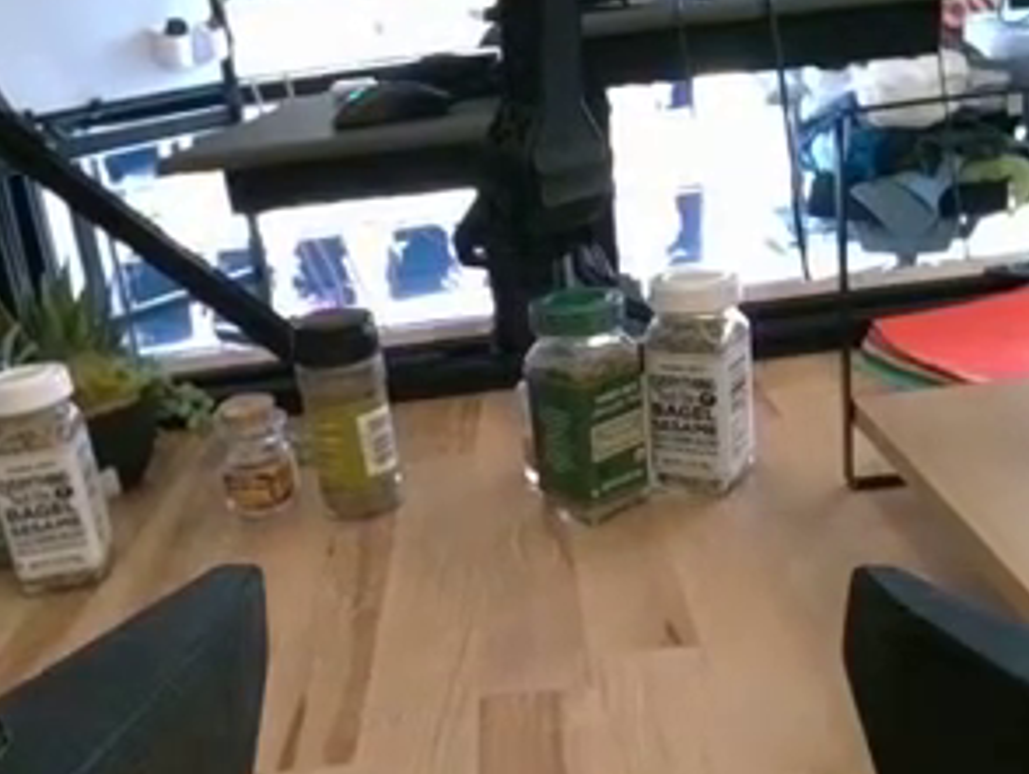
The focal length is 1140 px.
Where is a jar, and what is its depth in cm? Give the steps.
Location: (50, 495)
Opposite edges: (18, 368), (72, 585)
Apparent span = √((72 − 18)² + (585 − 368)²) = 224 px
True span ≈ 11.1 cm
Depth = focal length × true span / apparent span = 1140 × 11.1 / 224 = 56.5 cm
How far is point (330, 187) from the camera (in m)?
0.759
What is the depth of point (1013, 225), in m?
3.014
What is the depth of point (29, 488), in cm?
55.1
